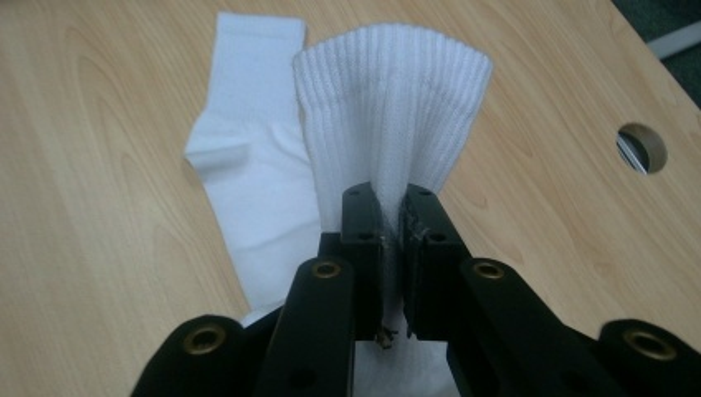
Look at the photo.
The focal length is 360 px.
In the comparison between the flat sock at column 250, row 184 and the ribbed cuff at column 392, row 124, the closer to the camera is the ribbed cuff.
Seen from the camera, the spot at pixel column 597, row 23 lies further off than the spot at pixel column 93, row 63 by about 0.085 m.
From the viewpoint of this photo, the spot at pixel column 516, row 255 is 0.277 m away.
